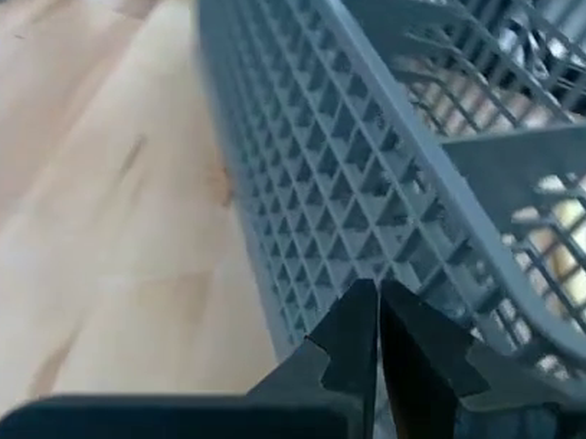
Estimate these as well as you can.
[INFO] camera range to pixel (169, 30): 334 mm
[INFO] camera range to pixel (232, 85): 256 mm
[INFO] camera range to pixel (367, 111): 135 mm
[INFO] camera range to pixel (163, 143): 259 mm
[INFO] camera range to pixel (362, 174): 138 mm
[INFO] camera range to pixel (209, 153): 264 mm
